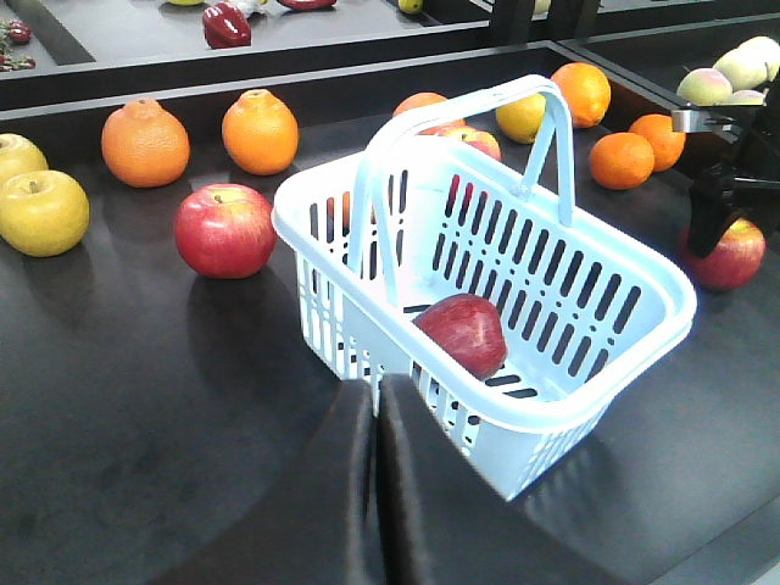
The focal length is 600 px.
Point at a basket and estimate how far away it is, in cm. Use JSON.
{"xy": [443, 222], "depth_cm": 55.9}
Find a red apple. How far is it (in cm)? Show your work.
Pixel: (226, 234)
Edge pixels: (226, 183), (226, 278)
Apparent span = 278 − 183 = 95 px
Real span ≈ 9.2 cm
Distance = focal length × real span / apparent span = 600 × 9.2 / 95 = 58.1 cm
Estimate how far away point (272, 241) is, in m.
0.571
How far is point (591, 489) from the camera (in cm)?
44.8
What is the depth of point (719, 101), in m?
0.941
